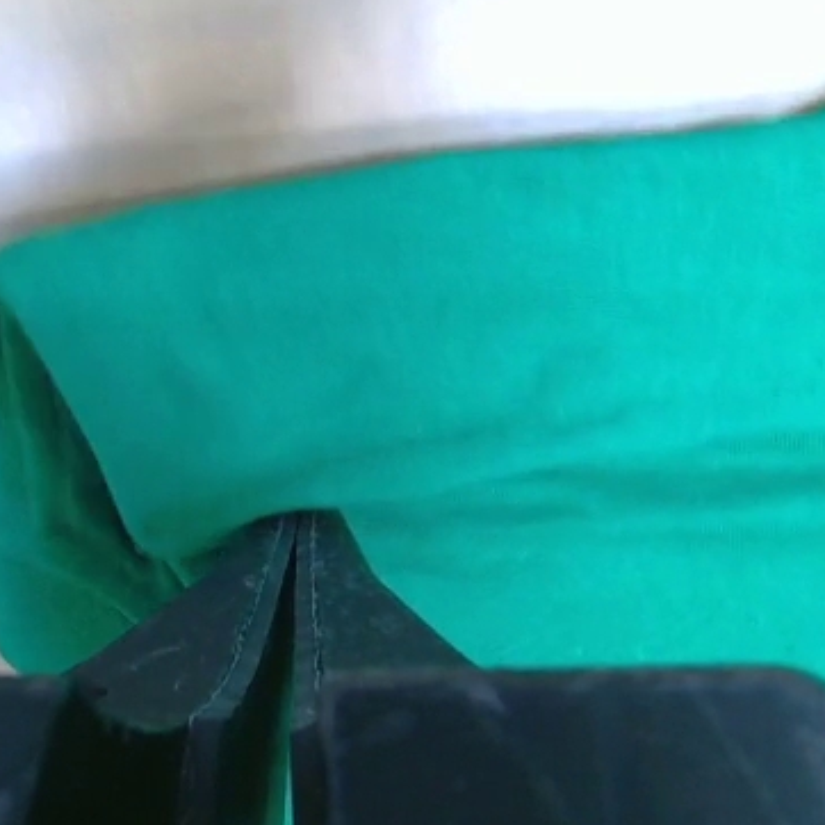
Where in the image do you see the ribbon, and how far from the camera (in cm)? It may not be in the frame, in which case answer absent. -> absent
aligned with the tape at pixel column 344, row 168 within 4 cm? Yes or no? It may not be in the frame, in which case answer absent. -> absent
